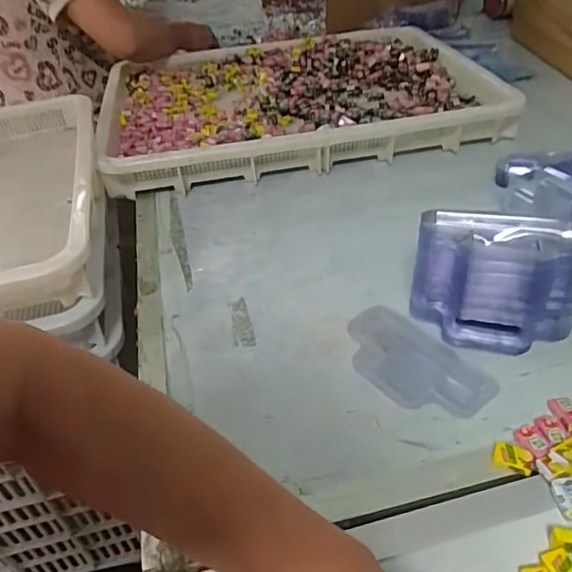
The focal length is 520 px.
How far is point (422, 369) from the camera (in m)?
0.458
